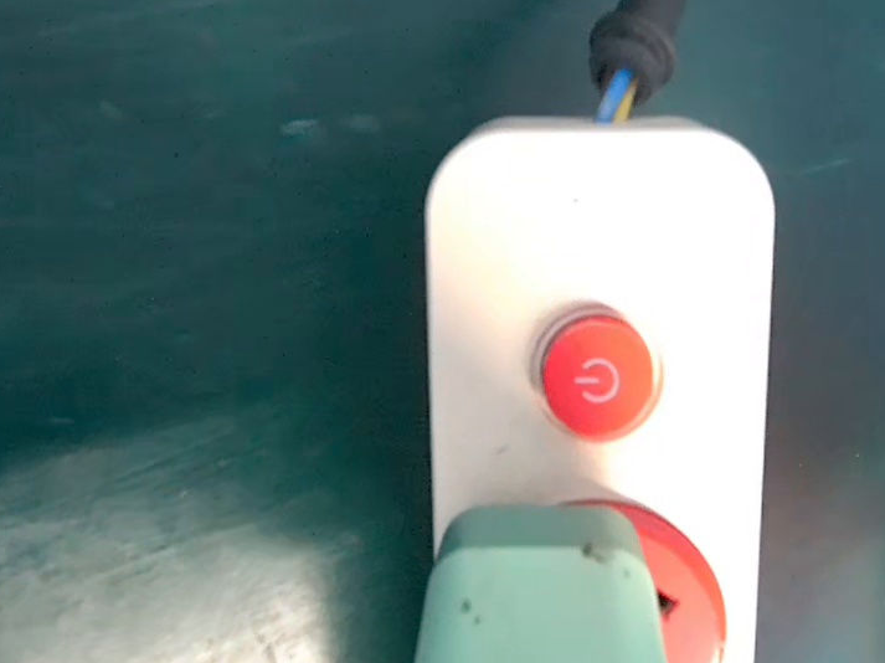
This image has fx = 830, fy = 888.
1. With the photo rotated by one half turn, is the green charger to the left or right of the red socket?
Right
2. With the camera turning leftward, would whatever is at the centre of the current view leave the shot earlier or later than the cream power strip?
Later
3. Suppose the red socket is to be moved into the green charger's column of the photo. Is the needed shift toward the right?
No
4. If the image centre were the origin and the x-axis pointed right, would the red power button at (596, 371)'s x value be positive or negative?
Positive
